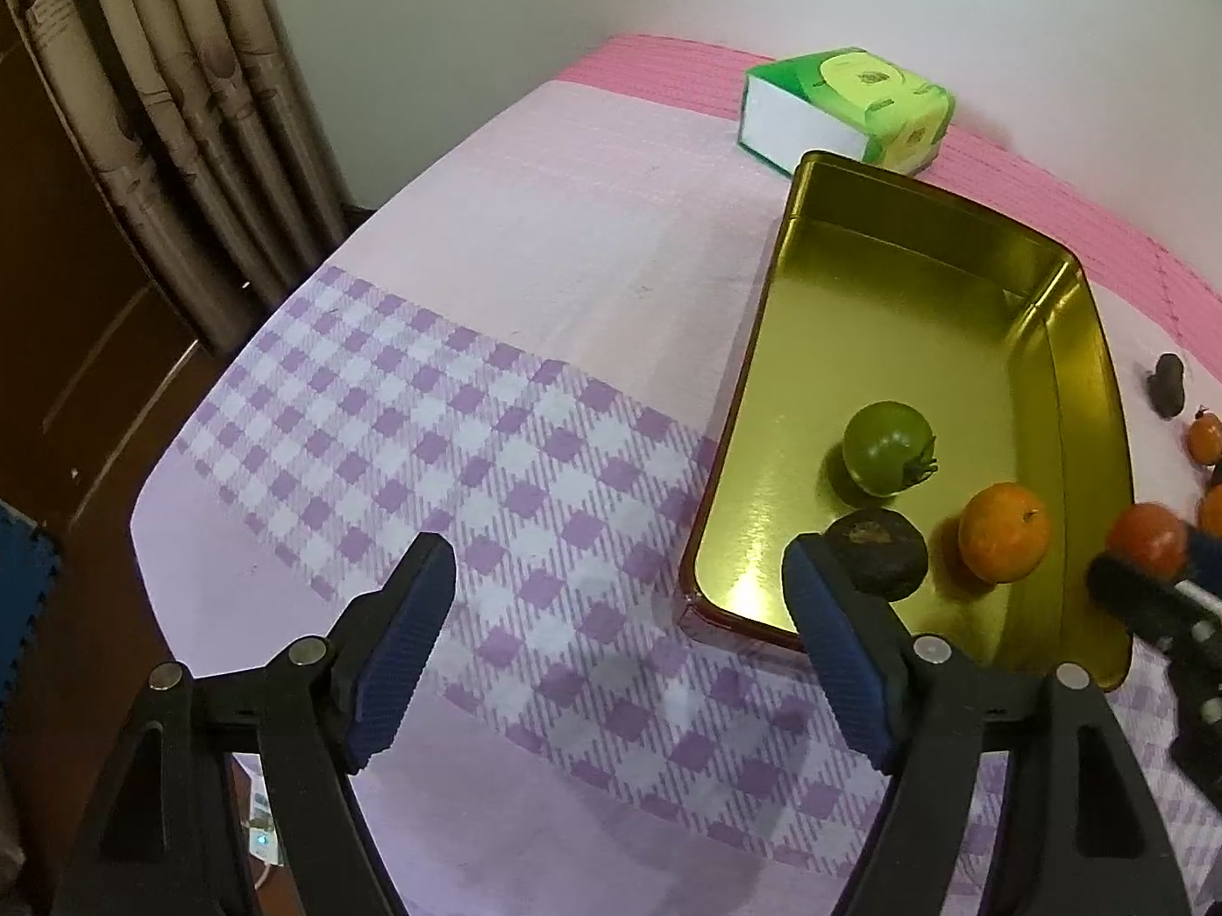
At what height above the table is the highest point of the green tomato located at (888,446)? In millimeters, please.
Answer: 32 millimeters
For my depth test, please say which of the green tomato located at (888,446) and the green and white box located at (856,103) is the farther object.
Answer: the green and white box
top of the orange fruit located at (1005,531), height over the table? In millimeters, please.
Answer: 32 millimeters
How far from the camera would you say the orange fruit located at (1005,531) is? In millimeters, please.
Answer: 159 millimeters
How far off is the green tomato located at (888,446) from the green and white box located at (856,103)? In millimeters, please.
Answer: 207 millimeters
